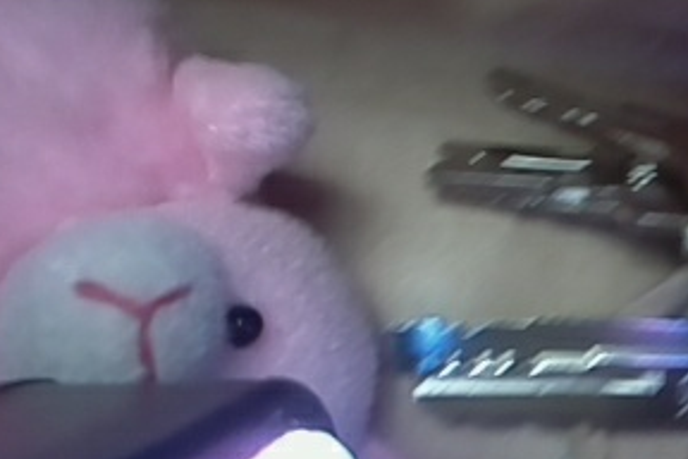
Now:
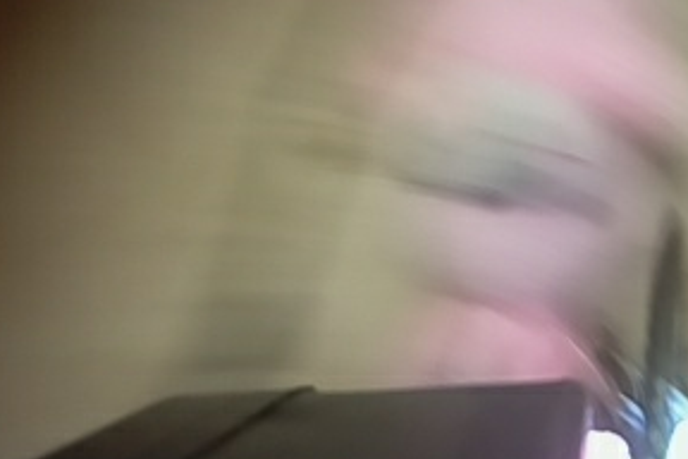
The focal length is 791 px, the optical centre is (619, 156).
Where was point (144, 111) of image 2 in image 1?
out of view
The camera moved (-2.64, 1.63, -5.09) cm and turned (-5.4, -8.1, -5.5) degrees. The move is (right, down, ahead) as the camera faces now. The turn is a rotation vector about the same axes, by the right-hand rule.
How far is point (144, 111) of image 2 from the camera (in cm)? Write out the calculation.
Match in image 1: out of view, so can't triangulate
Depth by eye ≈ 14.1 cm
